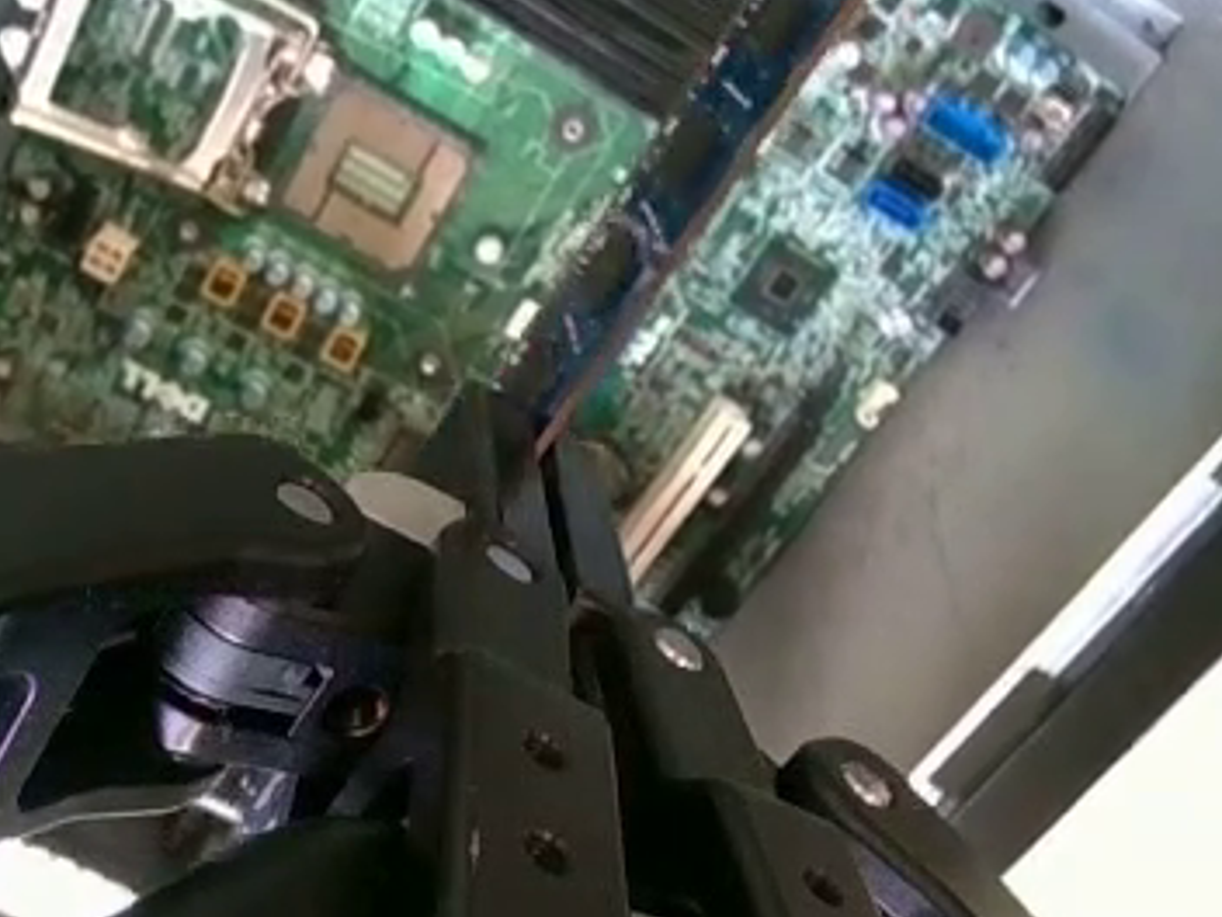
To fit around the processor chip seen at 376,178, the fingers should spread 3.9 cm.
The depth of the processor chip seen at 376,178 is 36.3 cm.
